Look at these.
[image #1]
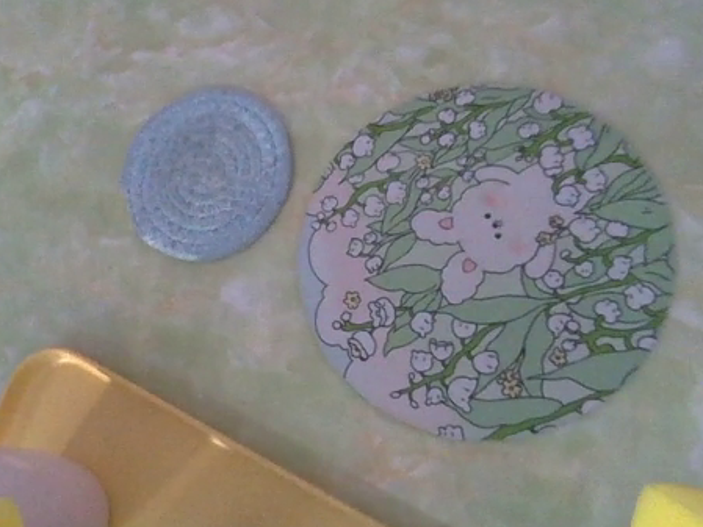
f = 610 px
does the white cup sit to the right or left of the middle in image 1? left
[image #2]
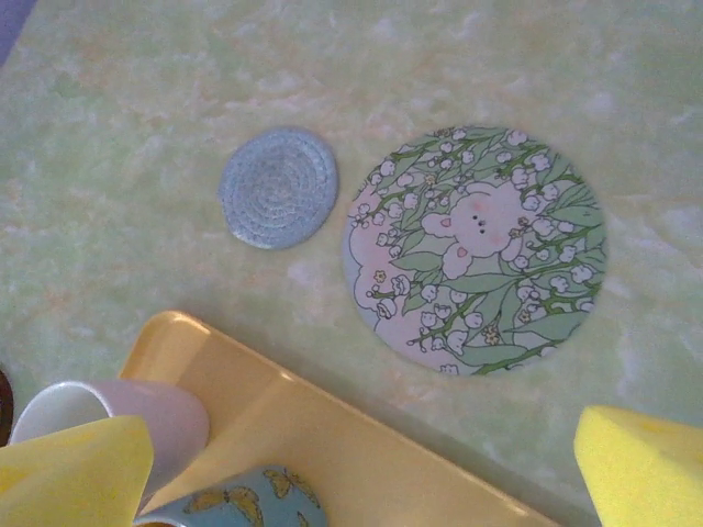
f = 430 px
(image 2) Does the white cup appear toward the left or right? left
